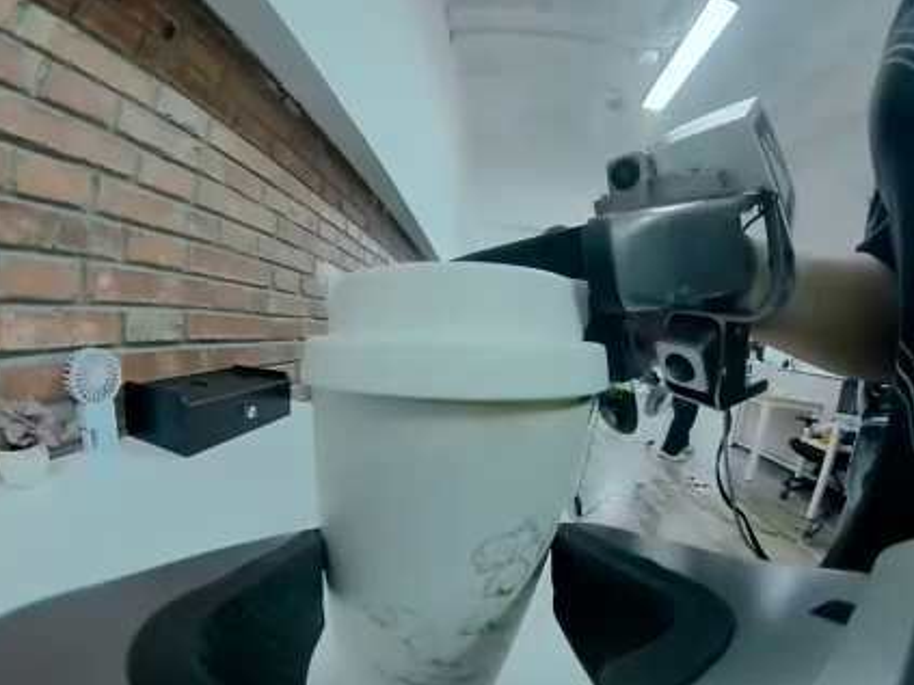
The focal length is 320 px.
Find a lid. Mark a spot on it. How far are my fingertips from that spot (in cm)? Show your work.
Where the fingertips would meet: at (456, 523), depth ≈ 11.0 cm
Lid: at (444, 327), depth ≈ 5.5 cm
Forward = object depth - fingertip depth = 5.5 - 11.0 = -5.5 cm
Right of the fingertips ≈ -0.6 cm
Down from the fingertips ≈ -6.1 cm
Distance = sqrt(forward^2 + right^2 + down^2) = sqrt((-5.5)^2 + (-0.6)^2 + (-6.1)^2) = 8.2 cm
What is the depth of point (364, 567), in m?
0.066
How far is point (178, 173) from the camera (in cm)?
38.6
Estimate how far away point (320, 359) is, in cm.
6.0
